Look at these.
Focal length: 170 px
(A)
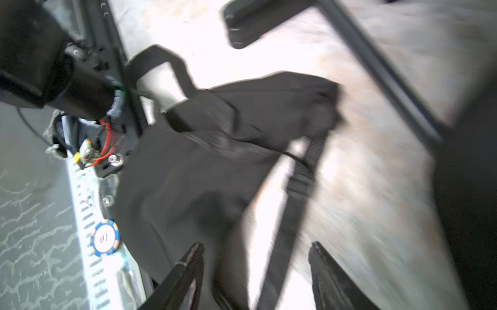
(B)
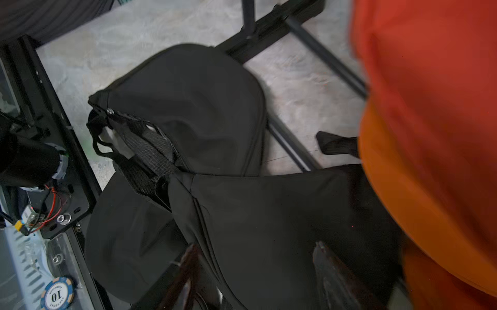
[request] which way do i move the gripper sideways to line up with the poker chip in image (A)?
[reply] left
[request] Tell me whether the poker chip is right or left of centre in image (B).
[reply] left
